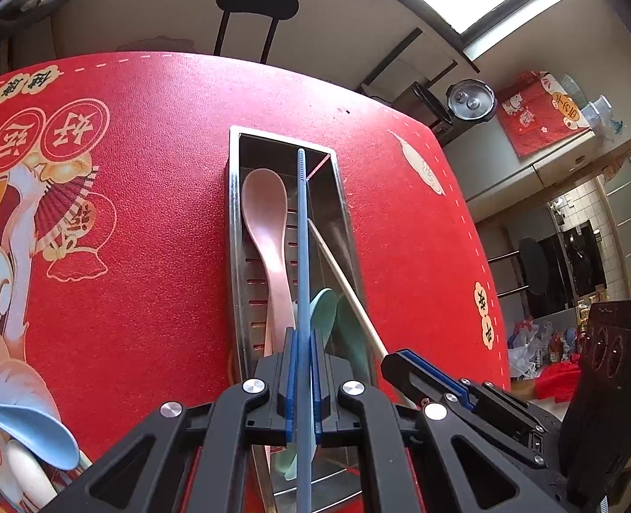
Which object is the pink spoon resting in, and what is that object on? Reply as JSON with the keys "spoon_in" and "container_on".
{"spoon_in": "metal utensil tray", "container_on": "red table"}

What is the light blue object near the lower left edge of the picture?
It is a light blue spoon.

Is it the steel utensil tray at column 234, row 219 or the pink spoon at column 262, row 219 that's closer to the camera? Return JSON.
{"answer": "steel utensil tray"}

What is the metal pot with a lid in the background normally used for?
cooking food

